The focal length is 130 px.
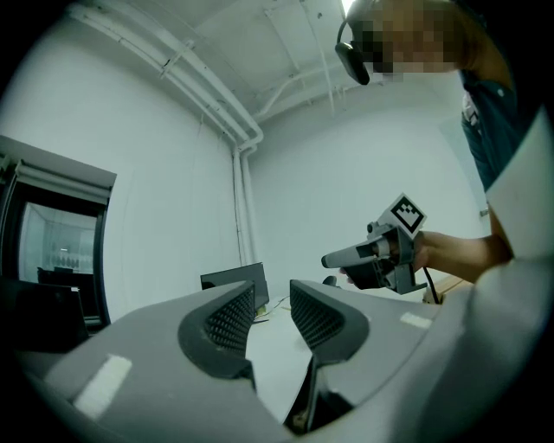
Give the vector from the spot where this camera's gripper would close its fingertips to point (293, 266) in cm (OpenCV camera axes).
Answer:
(18.5, 45.6, 128.2)

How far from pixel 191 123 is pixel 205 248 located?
4.155 ft

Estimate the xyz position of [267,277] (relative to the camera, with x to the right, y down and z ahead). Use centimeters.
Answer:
(-10.0, 67.3, 145.6)

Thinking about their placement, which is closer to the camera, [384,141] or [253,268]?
[253,268]

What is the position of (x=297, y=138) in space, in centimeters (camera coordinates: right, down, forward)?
(29.8, -117.7, 167.2)

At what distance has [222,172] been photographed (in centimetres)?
134.5

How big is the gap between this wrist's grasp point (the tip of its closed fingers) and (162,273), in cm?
84.6

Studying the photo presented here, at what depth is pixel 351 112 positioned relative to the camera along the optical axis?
1.453 m

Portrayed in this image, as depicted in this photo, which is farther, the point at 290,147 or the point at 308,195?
the point at 290,147

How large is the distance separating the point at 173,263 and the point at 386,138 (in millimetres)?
2525

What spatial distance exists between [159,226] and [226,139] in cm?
145.4

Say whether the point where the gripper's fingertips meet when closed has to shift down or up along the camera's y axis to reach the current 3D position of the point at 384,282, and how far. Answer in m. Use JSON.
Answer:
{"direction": "down", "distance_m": 0.057}

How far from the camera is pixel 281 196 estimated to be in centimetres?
157.5

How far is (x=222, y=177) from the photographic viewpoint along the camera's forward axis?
132.2 centimetres

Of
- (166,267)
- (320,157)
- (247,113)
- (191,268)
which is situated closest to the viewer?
(166,267)

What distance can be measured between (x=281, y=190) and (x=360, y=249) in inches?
58.12

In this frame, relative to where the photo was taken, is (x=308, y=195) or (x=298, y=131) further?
(x=298, y=131)

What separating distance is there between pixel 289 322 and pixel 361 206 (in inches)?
51.25

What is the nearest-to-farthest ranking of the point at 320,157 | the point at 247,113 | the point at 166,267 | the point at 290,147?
the point at 166,267 < the point at 247,113 < the point at 320,157 < the point at 290,147

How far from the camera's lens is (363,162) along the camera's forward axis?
1316 millimetres

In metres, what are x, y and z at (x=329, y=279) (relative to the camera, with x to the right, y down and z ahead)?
(0.298, 0.332, 0.669)

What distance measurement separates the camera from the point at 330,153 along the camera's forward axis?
1.471 meters

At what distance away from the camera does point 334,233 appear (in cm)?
131.3

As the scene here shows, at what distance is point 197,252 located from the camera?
85.3 cm

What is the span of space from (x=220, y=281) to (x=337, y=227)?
3.915ft

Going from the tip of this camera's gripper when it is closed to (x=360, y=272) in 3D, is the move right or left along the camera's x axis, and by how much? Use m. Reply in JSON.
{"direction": "right", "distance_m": 0.151}

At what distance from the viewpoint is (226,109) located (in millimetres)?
1315
